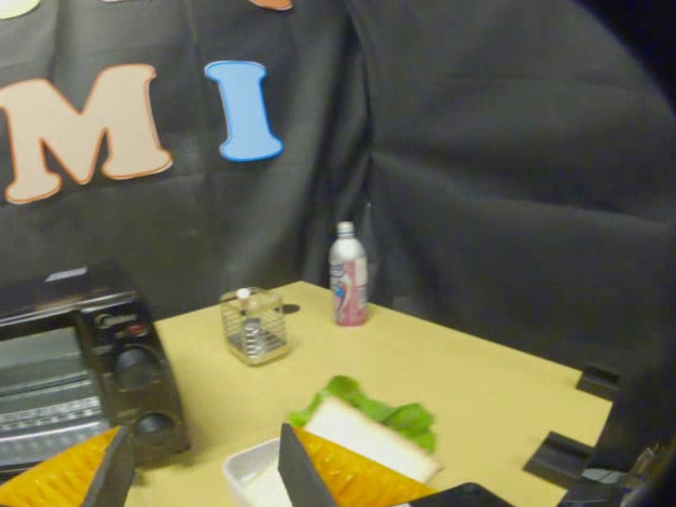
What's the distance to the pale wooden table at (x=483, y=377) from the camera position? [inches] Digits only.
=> 15.9
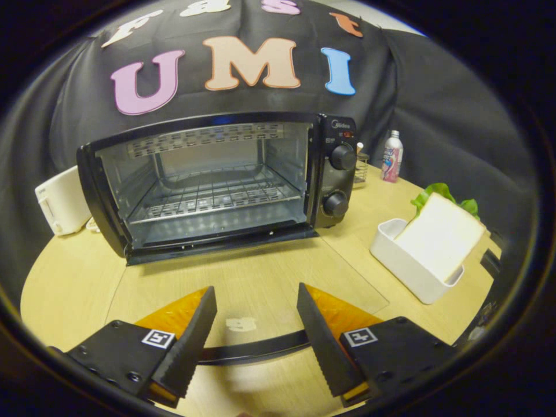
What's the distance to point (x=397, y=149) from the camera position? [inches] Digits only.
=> 19.0
